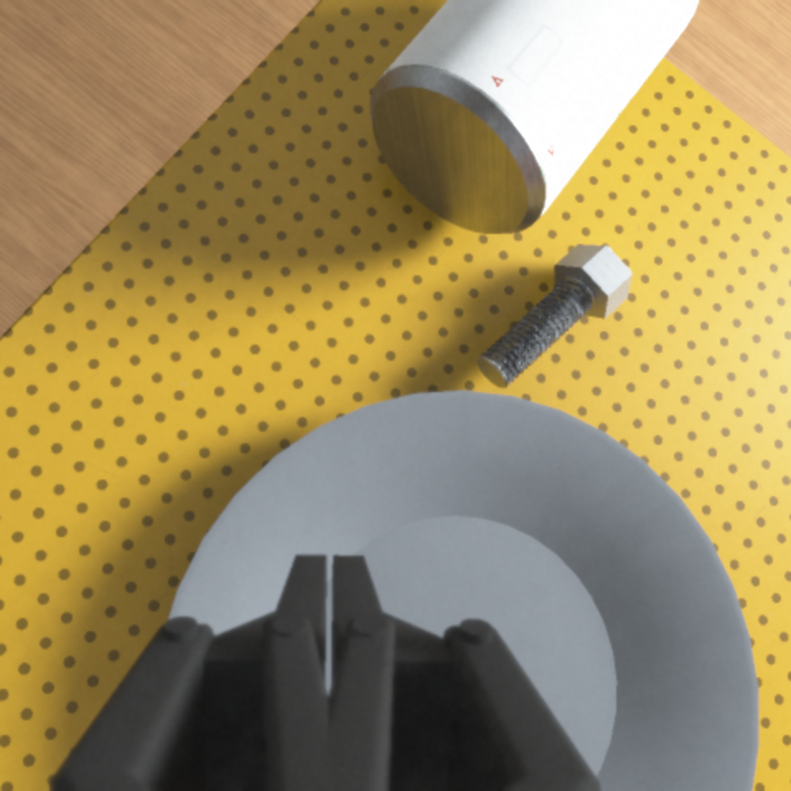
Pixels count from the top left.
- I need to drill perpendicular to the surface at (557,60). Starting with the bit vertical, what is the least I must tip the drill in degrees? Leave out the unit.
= 15
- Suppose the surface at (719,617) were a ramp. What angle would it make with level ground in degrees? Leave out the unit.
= 19
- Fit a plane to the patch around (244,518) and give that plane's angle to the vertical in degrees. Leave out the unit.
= 71
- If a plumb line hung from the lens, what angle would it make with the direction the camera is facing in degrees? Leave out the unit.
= 14
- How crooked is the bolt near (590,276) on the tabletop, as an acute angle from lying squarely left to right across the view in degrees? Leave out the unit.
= 43
